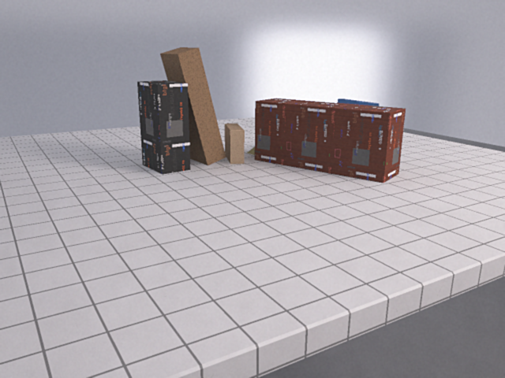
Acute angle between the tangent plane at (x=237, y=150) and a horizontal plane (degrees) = 90
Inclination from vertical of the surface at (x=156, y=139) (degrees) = 0
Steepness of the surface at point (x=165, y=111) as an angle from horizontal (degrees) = 90
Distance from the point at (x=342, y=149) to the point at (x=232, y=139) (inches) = 7.9
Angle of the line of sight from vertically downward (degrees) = 73
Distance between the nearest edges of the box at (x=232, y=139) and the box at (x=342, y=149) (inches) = 1.0
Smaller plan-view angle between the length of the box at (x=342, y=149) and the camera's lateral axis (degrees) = 36
